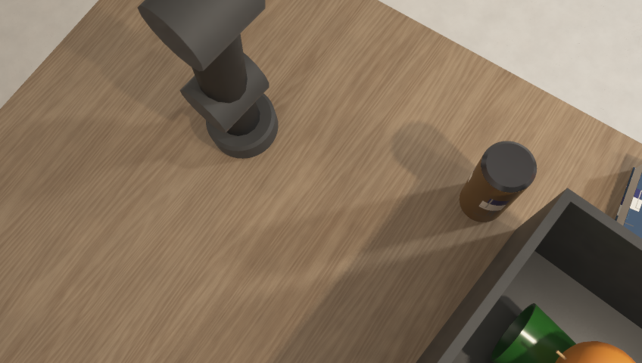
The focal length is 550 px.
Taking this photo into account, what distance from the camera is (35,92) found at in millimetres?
749

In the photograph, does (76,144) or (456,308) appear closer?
(456,308)

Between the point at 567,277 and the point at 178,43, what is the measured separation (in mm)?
488

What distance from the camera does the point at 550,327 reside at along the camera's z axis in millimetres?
551

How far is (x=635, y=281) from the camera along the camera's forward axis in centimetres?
52.3

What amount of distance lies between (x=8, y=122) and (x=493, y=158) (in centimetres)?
61.9

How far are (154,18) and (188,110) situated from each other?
1.071ft

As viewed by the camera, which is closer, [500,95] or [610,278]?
[610,278]

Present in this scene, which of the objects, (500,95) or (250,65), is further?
(500,95)

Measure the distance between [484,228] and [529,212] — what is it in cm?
5.7

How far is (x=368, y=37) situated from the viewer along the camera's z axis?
0.74 meters

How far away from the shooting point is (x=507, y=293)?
62.6 centimetres

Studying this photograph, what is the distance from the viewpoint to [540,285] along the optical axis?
0.63m

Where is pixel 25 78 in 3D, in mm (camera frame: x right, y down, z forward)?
(-932, -326, 1749)

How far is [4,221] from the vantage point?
0.70 metres

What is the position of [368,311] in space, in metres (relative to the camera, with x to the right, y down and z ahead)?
(0.054, 0.149, 0.633)

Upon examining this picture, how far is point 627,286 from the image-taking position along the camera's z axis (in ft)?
1.78
